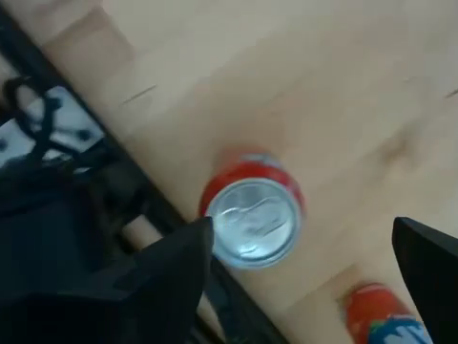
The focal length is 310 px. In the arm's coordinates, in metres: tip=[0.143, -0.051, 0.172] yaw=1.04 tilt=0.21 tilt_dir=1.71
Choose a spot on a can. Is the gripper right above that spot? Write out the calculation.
Can: at (250, 202)
Spot straight below the gripper: (271, 181)
Offset right in the picture ≈ -0.013 m
Offset up in the picture ≈ -0.012 m
Picture right, in the arm's axes = (cos(yaw), sin(yaw)) = (cos(1.04), sin(1.04)) = (0.506, 0.862)
Picture up, in the arm's axes = (-sin(yaw), cos(yaw)) = (-0.862, 0.506)
Move = offset right × picture right + offset up × picture up = -0.013 × (0.506, 0.862) + (-0.012) × (-0.862, 0.506) = (0.004, -0.017) m
New position = tip + move = (0.143, -0.051) + (0.004, -0.017) = (0.147, -0.068) m
Distance to move = √(0.004² + (-0.017)²) = 0.017 m
Lined up (within 0.02 m)? 0.017 < 0.02, so yes
